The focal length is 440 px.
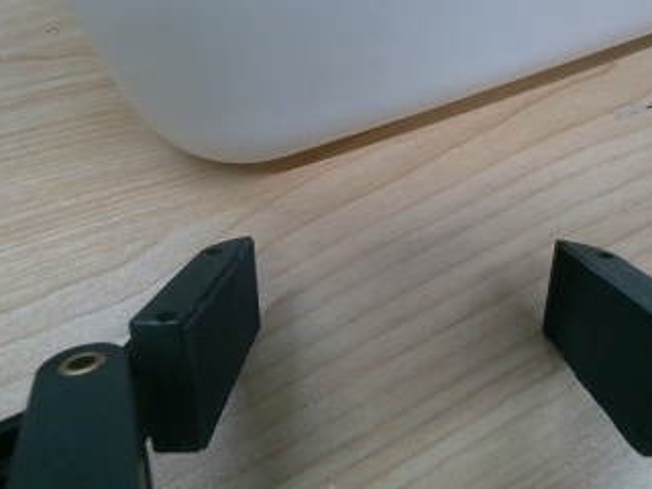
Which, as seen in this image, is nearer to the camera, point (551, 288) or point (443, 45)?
point (551, 288)

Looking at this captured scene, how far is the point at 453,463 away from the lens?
0.090m

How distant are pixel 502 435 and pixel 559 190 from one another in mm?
70

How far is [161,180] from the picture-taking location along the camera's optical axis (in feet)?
0.427

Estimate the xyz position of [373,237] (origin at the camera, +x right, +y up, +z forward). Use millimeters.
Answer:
(13, 2, 117)

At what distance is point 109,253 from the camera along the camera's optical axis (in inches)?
4.70

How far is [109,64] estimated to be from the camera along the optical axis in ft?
0.355

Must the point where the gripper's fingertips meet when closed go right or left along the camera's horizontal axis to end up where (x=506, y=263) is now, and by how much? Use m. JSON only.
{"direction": "right", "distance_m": 0.028}

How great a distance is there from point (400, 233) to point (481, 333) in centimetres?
3.3

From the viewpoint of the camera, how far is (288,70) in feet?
0.330

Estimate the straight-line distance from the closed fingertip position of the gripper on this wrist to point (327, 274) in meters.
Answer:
0.018

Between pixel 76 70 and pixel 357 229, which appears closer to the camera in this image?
pixel 357 229

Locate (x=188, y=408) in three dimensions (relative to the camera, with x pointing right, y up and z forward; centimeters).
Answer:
(-2.0, -2.4, 6.6)

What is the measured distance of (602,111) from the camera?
134 millimetres

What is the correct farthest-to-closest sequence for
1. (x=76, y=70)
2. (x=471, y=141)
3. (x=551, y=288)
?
(x=76, y=70) > (x=471, y=141) > (x=551, y=288)

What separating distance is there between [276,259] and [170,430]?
0.055 m

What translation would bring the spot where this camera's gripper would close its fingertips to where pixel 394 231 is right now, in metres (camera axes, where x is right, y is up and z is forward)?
(0.000, 0.011, 0.005)

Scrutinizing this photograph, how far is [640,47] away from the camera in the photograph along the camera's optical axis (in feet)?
0.484

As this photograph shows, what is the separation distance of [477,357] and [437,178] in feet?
0.170

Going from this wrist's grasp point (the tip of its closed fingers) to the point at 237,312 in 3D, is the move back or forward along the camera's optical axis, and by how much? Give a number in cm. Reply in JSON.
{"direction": "back", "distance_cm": 2.8}

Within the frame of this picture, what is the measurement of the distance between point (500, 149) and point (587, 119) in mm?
33

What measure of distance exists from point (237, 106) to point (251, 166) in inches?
1.07

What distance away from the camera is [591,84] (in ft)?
0.460

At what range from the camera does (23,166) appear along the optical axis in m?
0.136

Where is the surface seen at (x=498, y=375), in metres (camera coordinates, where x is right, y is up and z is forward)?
(0.039, -0.030, 0.098)

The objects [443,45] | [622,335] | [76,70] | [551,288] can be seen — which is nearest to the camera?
[622,335]

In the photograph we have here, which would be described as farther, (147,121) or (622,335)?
(147,121)
